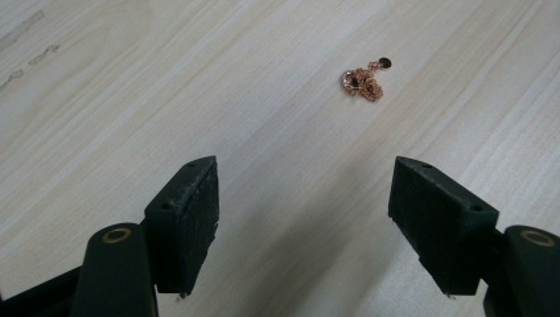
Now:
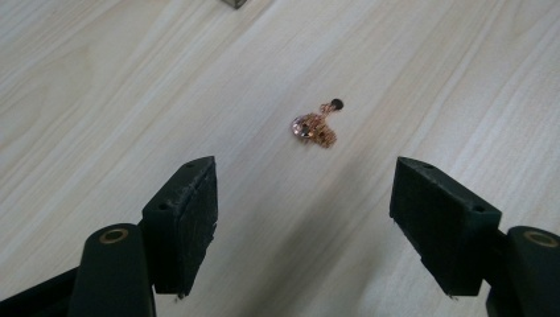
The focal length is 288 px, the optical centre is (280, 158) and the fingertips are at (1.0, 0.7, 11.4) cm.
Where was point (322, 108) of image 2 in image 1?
[370, 65]
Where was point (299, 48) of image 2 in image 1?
[351, 8]
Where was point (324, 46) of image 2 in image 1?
[375, 9]
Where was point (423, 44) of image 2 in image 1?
[473, 13]
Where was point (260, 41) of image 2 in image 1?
[314, 0]
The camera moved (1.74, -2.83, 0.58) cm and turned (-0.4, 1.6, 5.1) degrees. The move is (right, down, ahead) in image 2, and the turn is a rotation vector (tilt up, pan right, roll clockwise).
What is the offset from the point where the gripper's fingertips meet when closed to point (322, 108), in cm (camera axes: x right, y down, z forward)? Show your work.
In image 1: (370, 65)
Lens distortion: small
Corrected for the turn = (370, 65) rotated by (0.4, -1.6, -5.1) degrees = (353, 56)
Parallax in y = 56 - 108 = -52 px
Pixels from centre = 56 - 158 = -102 px
Depth = (focal length × move down - pixels from centre × move ahead) / parallax = (288 × (-2.83) - (-102) × 0.58) / (-52) = (-815.04 - (-59.16)) / (-52) = -755.88 / (-52) = 14.5 cm
Right of the camera = (x - centre x) × depth / focal length = (322 - 280) × 14.5 / 288 = 2.1 cm
Down from the camera = (y - centre y) × depth / focal length = (108 - 158) × 14.5 / 288 = -2.5 cm
Offset = (right, down, depth) - fingertips = (2.1, -2.5, 14.5) - (1.0, 0.7, 11.4) = (1.1, -3.2, 3.1) cm
Between the fingers? no
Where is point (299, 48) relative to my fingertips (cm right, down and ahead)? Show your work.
In image 1: (351, 8)
Lens distortion: small
Corrected for the turn = (351, 8) rotated by (0.4, -1.6, -5.1) degrees = (329, 1)
Parallax in y = 1 - 48 = -47 px
Pixels from centre = 1 - 158 = -157 px
Depth = (focal length × move down - pixels from centre × move ahead) / parallax = (288 × (-2.83) - (-157) × 0.58) / (-47) = (-815.04 - (-91.06)) / (-47) = -723.98 / (-47) = 15.4 cm
Right of the camera = (x - centre x) × depth / focal length = (299 - 280) × 15.4 / 288 = 1.0 cm
Down from the camera = (y - centre y) × depth / focal length = (48 - 158) × 15.4 / 288 = -5.9 cm
Offset = (right, down, depth) - fingertips = (1.0, -5.9, 15.4) - (1.0, 0.7, 11.4) = (0.0, -6.6, 4.0) cm
Between the fingers? no
